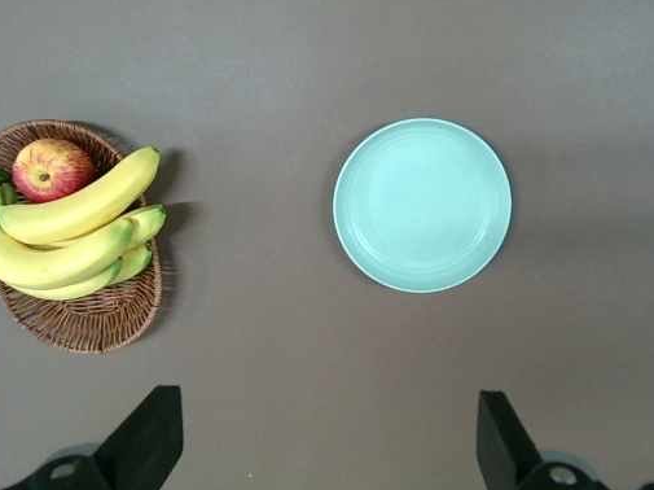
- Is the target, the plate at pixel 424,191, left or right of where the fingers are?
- Right
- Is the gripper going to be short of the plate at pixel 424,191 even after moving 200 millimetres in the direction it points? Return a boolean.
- True
